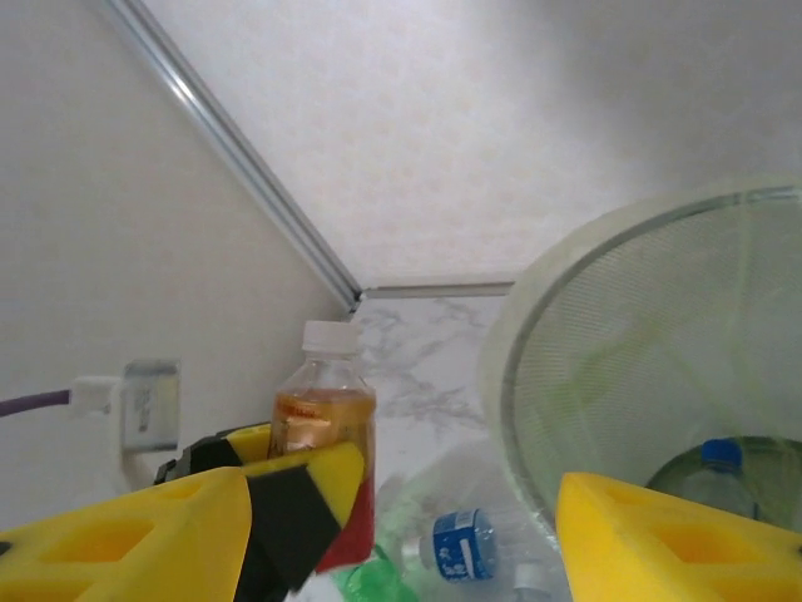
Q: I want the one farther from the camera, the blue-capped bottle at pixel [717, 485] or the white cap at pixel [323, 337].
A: blue-capped bottle
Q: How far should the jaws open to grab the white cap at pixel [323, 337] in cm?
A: 1.9
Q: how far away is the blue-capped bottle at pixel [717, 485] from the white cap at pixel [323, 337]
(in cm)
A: 38.5
